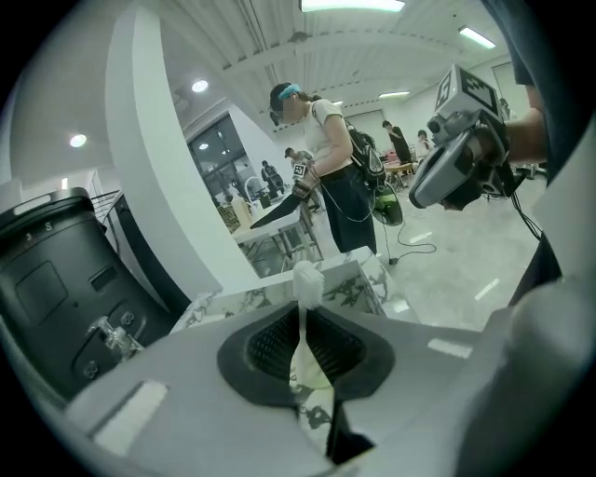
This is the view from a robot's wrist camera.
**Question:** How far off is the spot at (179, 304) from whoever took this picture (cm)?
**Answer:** 60.1 cm

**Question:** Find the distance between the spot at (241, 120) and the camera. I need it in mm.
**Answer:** 3484 mm

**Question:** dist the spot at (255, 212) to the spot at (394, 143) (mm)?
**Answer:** 3288 mm

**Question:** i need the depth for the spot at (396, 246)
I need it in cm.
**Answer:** 128.5 cm

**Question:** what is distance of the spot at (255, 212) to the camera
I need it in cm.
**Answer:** 114.4 cm

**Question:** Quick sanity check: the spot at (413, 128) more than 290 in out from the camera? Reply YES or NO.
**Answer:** NO

